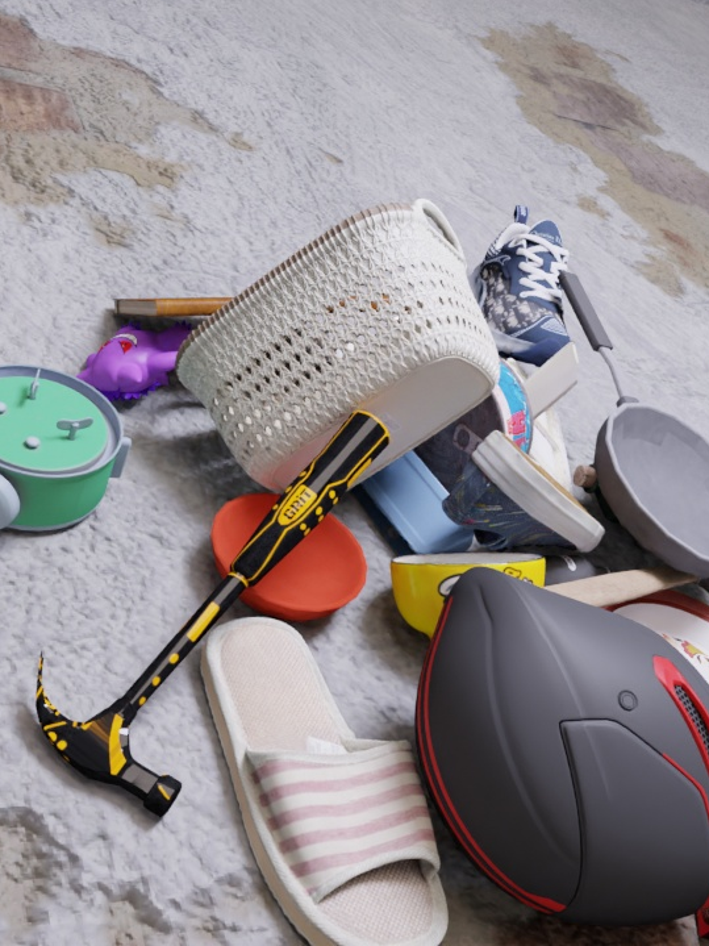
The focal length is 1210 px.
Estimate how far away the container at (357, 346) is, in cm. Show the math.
Opposite edges: (220, 434), (468, 268)
Real size across the line of sight ≈ 23.8 cm
Apparent size = √((468 - 220)² + (434 - 268)²) = 298 px
Depth = focal length × real size / apparent size = 1210 × 23.8 / 298 = 96.6 cm
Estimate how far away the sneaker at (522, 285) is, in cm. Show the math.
Opposite edges: (520, 205), (526, 363)
Real size across the line of sight ≈ 16.5 cm
Apparent size = √((526 - 520)² + (363 - 205)²) = 158 px
Depth = focal length × real size / apparent size = 1210 × 16.5 / 158 = 126.4 cm
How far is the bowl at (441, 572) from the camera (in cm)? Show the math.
Opposite edges: (392, 591), (545, 583)
Real size across the line of sight ≈ 11.6 cm
Apparent size = √((545 - 392)² + (591 - 583)²) = 153 px
Depth = focal length × real size / apparent size = 1210 × 11.6 / 153 = 91.7 cm
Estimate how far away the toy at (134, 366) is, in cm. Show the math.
Opposite edges: (78, 377), (190, 329)
Real size across the line of sight ≈ 10.2 cm
Apparent size = √((190 - 78)² + (377 - 329)²) = 122 px
Depth = focal length × real size / apparent size = 1210 × 10.2 / 122 = 101.2 cm
